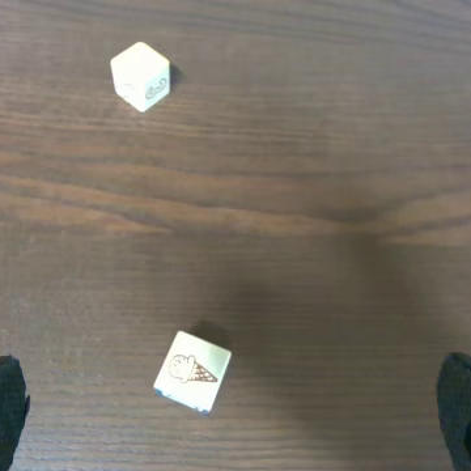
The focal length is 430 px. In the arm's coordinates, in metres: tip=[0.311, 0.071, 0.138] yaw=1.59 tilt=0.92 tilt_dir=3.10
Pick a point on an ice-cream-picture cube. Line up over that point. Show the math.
Ice-cream-picture cube: pixel (191, 373)
Spot straight below the gripper: (203, 429)
Gap right in the image ≈ -0.008 m
Gap up in the image ≈ 0.023 m
Image right, in the arm's axes = (cos(yaw), sin(yaw)) = (cos(1.59), sin(1.59)) = (-0.019, 1.000)
Image up, in the arm's axes = (-sin(yaw), cos(yaw)) = (-1.000, -0.019)
Move = gap right × image right + gap up × image up = -0.008 × (-0.019, 1.000) + 0.023 × (-1.000, -0.019) = (-0.023, -0.008) m
Target = tip + move = (0.311, 0.071) + (-0.023, -0.008) = (0.288, 0.063) m
Distance to move = √((-0.023)² + (-0.008)²) = 0.024 m
Lined up before the move (within 0.02 m)? 0.024 ≥ 0.02, so no
